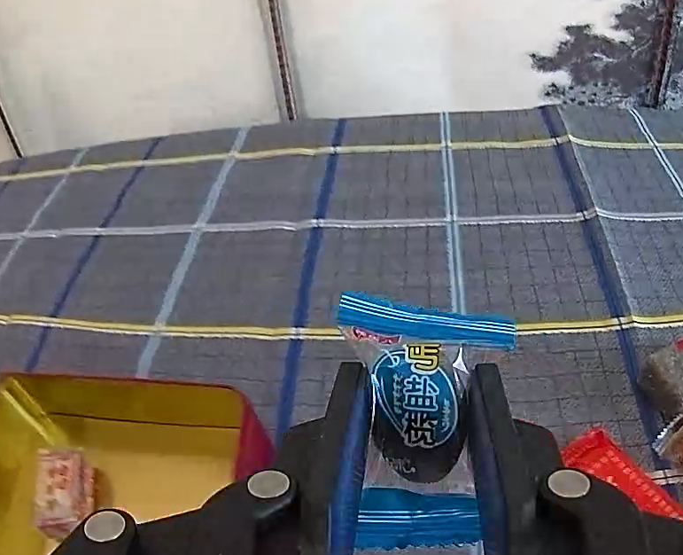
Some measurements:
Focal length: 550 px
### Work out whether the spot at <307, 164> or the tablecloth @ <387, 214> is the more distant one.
I'd go with the spot at <307, 164>.

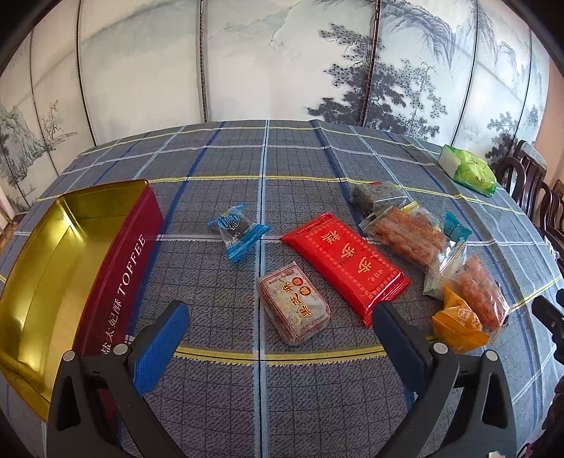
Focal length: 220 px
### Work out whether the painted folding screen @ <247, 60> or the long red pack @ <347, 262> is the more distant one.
I'd go with the painted folding screen.

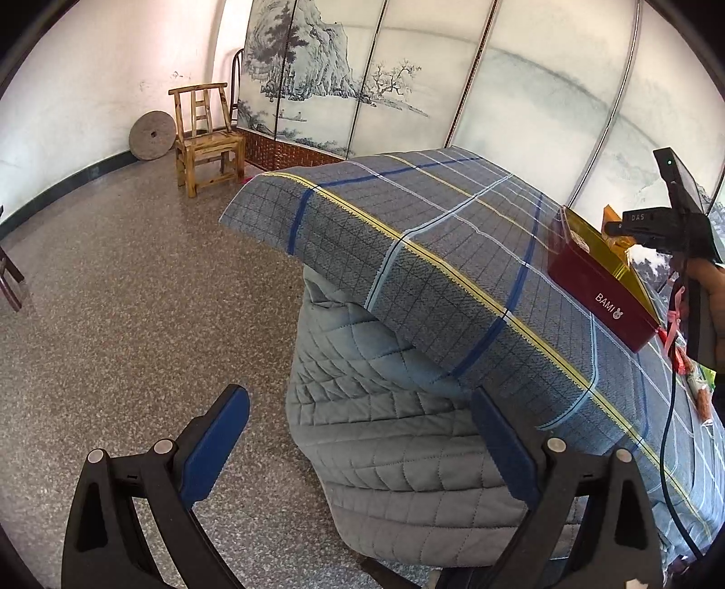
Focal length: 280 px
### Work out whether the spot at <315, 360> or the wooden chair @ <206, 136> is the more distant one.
I'd go with the wooden chair @ <206, 136>.

